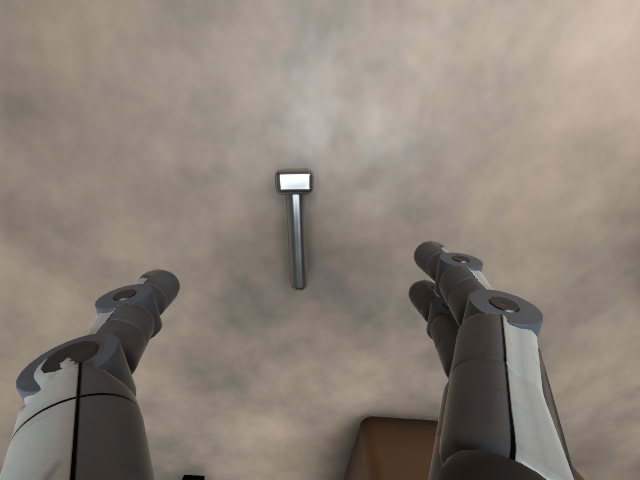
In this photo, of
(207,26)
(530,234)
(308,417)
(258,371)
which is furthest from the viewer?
(308,417)

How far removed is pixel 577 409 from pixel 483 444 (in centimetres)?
51.2

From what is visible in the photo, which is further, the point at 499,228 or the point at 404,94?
the point at 499,228

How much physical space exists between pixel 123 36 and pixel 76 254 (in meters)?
0.200

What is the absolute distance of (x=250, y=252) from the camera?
247mm

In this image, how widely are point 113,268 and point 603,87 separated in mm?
487

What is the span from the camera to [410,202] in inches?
9.33

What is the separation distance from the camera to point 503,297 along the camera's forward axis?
0.240 ft

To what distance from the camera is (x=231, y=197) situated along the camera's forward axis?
0.228m

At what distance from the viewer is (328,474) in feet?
1.219

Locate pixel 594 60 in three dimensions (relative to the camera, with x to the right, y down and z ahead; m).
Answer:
(0.232, -0.152, 0.204)

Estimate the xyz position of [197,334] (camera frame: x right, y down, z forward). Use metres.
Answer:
(-0.140, 0.108, 0.276)

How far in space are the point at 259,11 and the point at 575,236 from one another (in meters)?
0.368

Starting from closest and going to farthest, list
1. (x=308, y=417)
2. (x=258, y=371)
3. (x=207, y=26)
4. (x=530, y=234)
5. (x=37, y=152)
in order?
(x=207, y=26)
(x=37, y=152)
(x=530, y=234)
(x=258, y=371)
(x=308, y=417)

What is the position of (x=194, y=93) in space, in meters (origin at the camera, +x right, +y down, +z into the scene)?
(-0.103, -0.121, 0.199)

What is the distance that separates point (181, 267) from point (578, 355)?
499mm

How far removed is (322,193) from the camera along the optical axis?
23.0cm

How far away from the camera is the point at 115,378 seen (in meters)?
0.062

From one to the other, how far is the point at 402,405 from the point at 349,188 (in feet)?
0.999

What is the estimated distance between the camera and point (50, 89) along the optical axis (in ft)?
0.634

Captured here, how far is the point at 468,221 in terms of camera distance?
9.70 inches

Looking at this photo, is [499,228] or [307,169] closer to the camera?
[307,169]

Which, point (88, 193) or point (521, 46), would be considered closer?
point (521, 46)
